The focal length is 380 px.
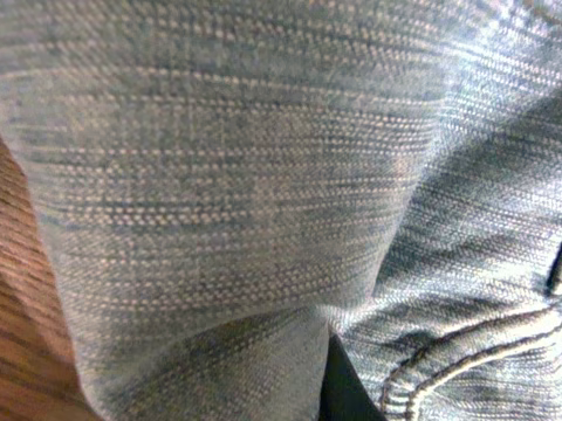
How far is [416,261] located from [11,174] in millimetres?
107

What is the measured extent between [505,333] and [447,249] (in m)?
0.033

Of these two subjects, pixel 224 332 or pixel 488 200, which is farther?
pixel 488 200

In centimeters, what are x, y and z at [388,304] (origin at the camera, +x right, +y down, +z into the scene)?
(3.1, 2.8, 11.1)

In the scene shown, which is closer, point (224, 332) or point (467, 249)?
point (224, 332)

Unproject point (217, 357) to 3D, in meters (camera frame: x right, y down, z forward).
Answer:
(-0.011, 0.026, 0.067)

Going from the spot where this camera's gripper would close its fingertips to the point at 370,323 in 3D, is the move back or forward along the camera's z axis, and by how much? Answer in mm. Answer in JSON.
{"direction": "forward", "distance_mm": 18}

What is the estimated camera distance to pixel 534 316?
0.115 metres

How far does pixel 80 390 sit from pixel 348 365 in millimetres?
80

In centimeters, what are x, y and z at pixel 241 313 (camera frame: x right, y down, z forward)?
(-0.7, 1.9, 6.9)

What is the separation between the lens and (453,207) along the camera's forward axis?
0.105 metres

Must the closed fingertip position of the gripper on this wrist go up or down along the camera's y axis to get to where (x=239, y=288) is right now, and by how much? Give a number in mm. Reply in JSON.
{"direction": "up", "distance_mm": 20}

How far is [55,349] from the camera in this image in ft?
0.333

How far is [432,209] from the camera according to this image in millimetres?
105

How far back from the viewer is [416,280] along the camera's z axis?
0.109m

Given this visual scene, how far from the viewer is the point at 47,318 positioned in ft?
0.325

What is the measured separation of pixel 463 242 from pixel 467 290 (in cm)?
1.5

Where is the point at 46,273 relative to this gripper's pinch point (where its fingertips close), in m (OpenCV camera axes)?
(-0.058, -0.018, 0.001)

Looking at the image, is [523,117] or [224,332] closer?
[224,332]

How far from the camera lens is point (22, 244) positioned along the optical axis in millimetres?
94

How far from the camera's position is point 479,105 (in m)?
0.098

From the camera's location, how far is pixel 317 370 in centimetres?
7.3

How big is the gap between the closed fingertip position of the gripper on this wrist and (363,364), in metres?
0.035

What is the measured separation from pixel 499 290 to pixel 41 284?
0.127m
